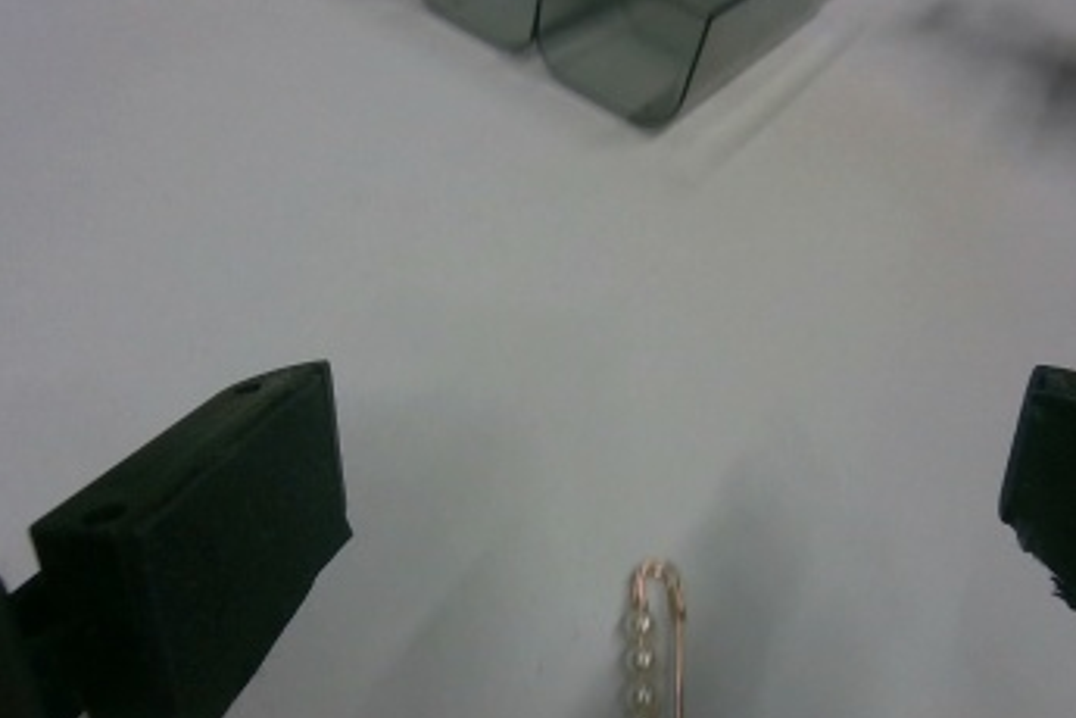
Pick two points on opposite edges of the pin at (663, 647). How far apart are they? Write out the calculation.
Actual size ≈ 1.2 cm
Opposite edges: (625, 647), (684, 647)
Apparent size = 684 - 625 = 59 px
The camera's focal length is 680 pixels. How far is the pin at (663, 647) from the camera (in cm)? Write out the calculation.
Distance from the camera = focal length × actual size / apparent size = 680 × 1.2 / 59 = 13.8 cm
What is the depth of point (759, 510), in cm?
15.4
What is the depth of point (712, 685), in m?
0.127
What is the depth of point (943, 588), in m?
0.153
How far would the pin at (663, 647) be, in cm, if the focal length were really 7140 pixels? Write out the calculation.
Distance from the camera = focal length × actual size / apparent size = 7140 × 1.2 / 59 = 145.2 cm
